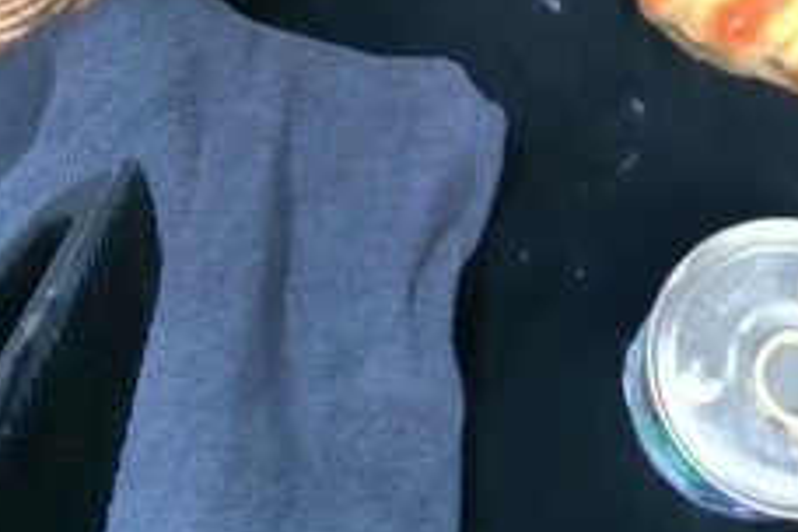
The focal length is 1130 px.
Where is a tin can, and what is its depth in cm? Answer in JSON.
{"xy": [778, 383], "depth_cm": 24.7}
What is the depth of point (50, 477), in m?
0.094
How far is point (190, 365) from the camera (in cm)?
24.6
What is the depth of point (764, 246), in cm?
25.7
